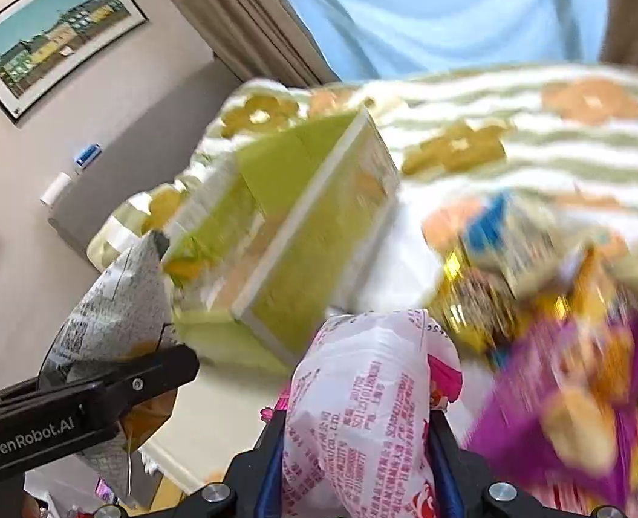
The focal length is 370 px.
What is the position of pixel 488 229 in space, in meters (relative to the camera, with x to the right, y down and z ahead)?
(0.132, -0.027, 0.271)

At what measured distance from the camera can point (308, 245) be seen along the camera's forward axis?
1.014ft

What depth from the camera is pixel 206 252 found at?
51.2 centimetres

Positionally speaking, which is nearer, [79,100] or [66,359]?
[66,359]

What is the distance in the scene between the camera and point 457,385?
124 millimetres

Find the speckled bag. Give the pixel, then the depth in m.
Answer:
[113,303], 0.139 m

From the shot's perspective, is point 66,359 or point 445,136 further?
point 445,136

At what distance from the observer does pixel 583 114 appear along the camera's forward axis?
657 millimetres

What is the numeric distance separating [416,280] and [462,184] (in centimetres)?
41.3

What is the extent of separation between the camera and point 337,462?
0.261 ft

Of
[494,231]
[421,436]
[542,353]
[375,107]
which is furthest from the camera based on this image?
[375,107]

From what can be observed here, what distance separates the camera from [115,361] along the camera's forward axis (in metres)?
0.135

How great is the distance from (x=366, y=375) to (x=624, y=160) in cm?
75.5

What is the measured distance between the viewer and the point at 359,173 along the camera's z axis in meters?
0.369

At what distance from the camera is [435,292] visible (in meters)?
0.277

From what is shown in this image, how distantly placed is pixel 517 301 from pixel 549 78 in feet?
2.997

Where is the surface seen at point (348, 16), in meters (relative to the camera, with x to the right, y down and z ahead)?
(0.088, -1.011, 1.288)

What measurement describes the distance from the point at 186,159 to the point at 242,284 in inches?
41.00
